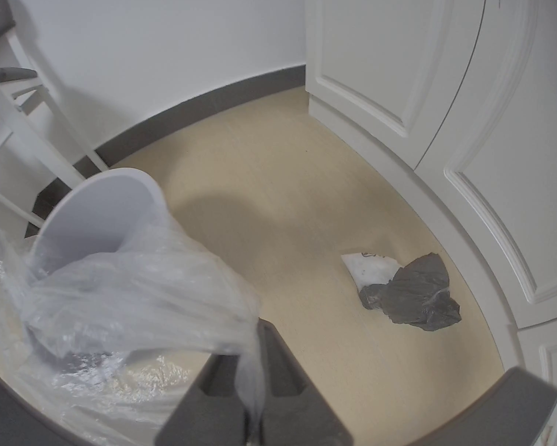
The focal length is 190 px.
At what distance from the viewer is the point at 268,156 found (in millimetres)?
505

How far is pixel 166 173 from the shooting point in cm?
49.2

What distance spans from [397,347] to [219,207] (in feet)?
1.521

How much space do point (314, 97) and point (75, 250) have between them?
68.5 centimetres

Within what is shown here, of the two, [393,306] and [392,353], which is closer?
[393,306]

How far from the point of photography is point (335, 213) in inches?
16.40

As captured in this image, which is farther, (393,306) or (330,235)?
(330,235)

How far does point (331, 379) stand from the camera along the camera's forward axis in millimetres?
261

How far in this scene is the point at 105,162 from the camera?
0.498m

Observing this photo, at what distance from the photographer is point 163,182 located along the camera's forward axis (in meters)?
0.474

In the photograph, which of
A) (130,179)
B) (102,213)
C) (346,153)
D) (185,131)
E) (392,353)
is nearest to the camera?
(130,179)

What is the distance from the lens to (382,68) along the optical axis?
0.290 metres

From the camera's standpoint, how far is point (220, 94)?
0.584 m

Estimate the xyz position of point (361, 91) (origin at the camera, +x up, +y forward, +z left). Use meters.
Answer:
(0.291, 0.368, -0.196)

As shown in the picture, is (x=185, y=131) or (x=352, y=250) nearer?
(x=352, y=250)

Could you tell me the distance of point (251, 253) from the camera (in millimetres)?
372

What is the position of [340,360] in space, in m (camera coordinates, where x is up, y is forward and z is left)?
(-0.229, 0.277, -0.111)

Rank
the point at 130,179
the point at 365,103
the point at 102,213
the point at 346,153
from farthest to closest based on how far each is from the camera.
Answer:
1. the point at 346,153
2. the point at 365,103
3. the point at 102,213
4. the point at 130,179

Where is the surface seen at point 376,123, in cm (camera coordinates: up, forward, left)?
(21.9, 38.3, -22.5)

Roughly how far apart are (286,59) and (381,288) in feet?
2.605

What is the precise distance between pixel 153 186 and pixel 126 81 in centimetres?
55.9

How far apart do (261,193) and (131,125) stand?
52.2 centimetres

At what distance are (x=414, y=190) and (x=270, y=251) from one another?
1.148ft
